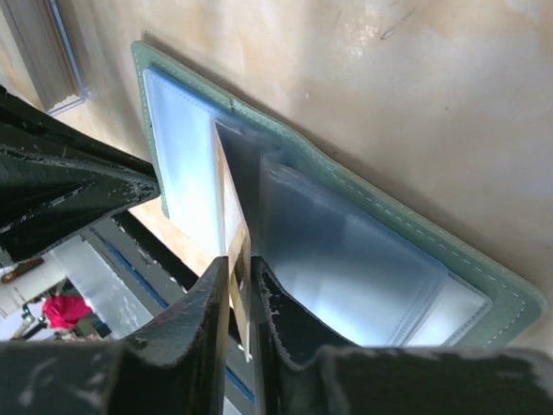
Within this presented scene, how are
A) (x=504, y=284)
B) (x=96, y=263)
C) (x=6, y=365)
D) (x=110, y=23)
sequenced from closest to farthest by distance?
(x=6, y=365), (x=504, y=284), (x=110, y=23), (x=96, y=263)

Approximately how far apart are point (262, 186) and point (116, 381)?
0.112 m

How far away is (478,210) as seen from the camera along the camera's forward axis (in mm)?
96

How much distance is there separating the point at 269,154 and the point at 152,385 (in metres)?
0.098

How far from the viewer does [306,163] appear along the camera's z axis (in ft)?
0.416

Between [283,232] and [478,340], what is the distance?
68 millimetres

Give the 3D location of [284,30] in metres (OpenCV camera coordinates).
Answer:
(0.002, -0.047, 0.108)

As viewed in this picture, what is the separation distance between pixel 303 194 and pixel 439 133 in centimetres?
4.8

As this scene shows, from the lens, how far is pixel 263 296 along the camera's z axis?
10.3cm

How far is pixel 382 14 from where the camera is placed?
0.088 metres

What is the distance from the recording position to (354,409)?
3.1cm

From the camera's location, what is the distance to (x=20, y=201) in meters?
0.178

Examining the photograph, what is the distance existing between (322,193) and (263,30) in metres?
0.050

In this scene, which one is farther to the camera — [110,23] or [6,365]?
[110,23]

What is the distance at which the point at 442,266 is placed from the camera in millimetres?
109

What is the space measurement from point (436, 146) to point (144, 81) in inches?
4.94

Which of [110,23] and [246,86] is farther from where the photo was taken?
[110,23]

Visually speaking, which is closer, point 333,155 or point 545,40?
point 545,40

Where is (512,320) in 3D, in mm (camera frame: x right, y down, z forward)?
(58, 28, 104)

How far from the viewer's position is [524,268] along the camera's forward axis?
9.5cm

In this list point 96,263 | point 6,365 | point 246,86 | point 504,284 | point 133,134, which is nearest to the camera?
point 6,365

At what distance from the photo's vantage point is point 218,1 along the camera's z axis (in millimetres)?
120

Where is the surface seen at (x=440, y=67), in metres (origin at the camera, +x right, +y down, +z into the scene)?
(0.033, -0.029, 0.085)
